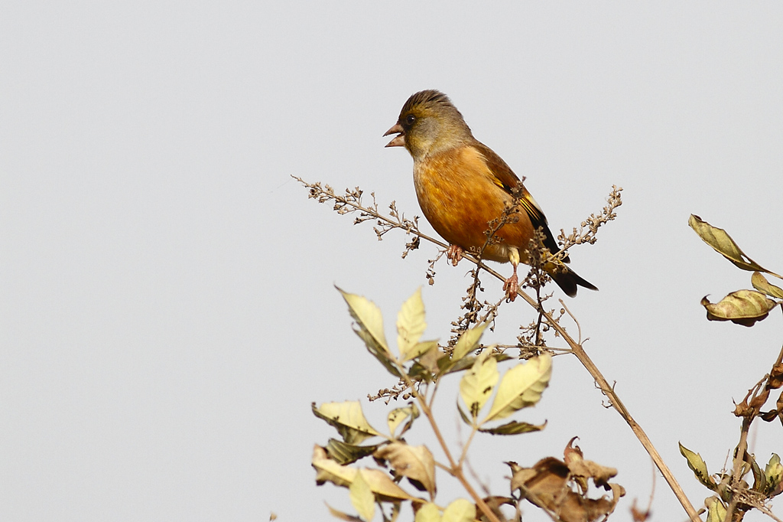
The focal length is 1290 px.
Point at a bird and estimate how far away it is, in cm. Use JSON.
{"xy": [473, 191], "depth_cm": 63.2}
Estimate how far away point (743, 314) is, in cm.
37.8
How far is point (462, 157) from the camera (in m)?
0.659
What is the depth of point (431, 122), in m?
0.687
